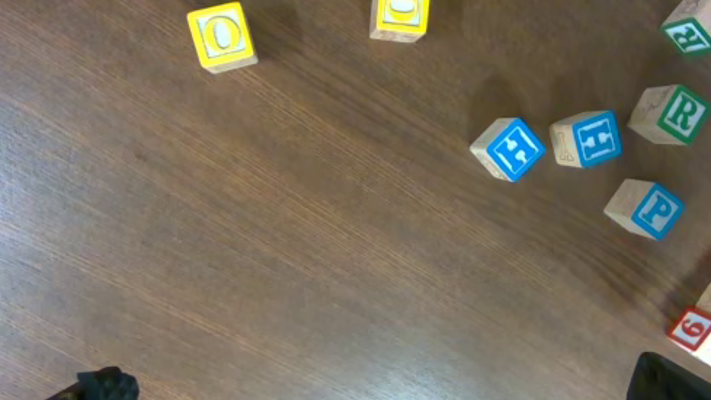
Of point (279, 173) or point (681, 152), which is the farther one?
point (681, 152)

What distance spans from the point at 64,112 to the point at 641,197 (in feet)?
1.24

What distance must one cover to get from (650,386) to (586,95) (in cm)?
29.3

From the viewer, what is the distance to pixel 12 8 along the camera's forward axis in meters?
0.28

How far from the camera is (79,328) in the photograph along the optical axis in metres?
0.32

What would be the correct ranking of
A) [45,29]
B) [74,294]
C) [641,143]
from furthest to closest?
[641,143]
[74,294]
[45,29]

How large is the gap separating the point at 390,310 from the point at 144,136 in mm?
201

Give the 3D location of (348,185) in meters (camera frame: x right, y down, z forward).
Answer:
(-0.005, -0.009, 0.321)

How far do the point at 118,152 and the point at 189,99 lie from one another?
0.06 meters

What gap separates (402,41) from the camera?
0.31 m

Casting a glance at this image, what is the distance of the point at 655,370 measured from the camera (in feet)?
0.26

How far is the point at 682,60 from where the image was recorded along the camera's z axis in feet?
1.10

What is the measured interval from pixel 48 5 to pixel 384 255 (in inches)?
10.11

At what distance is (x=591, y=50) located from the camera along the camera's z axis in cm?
32.6

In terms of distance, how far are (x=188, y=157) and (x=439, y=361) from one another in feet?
0.75

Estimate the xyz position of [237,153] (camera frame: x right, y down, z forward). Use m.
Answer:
(-0.076, -0.030, 0.310)

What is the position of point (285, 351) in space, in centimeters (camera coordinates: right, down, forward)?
(-5.0, 10.8, 33.3)

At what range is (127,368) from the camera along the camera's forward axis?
1.058 feet

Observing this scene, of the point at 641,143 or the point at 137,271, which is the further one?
the point at 641,143

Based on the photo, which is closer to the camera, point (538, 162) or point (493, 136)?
point (493, 136)

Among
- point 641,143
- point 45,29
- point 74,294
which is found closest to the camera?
point 45,29

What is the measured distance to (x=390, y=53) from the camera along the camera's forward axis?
312mm

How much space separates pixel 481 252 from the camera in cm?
33.8
